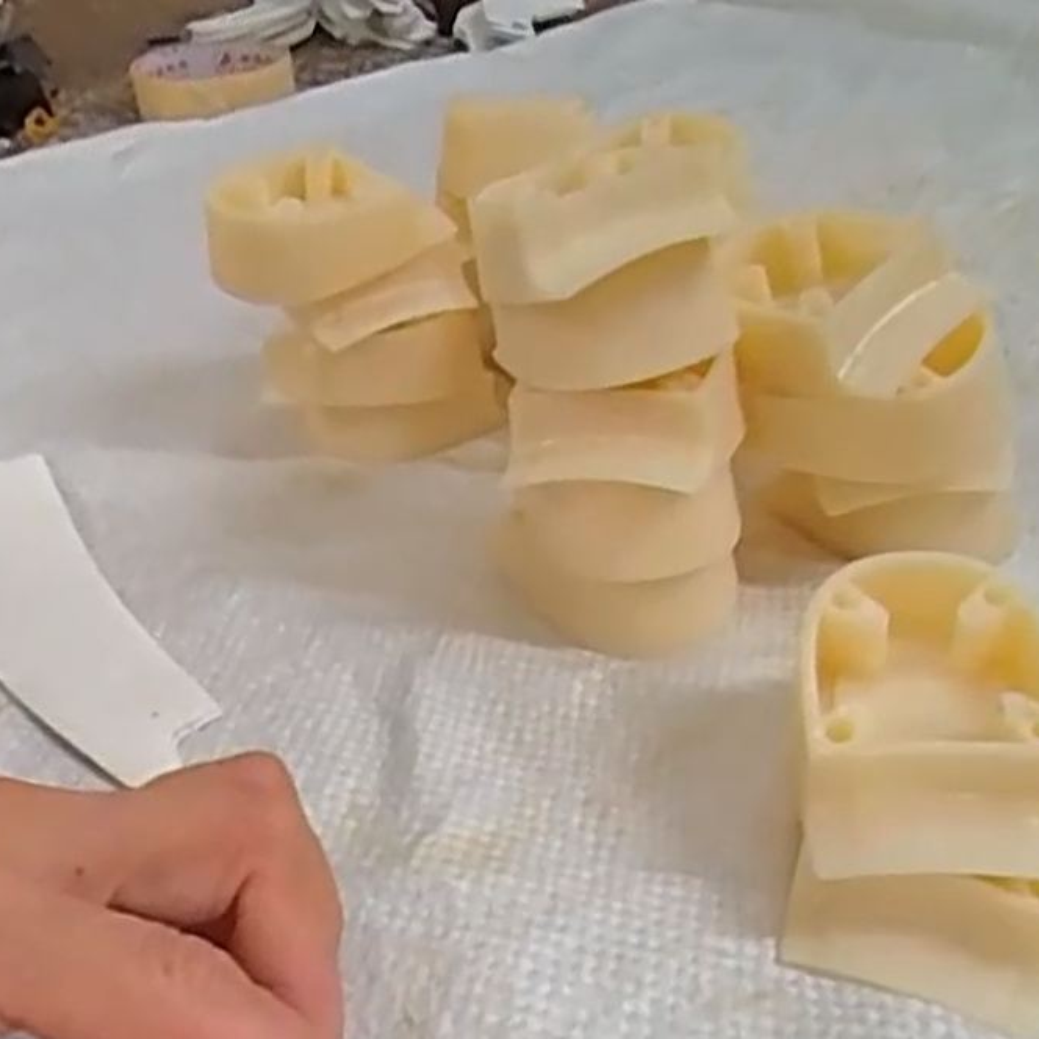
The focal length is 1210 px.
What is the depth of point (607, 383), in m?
0.243
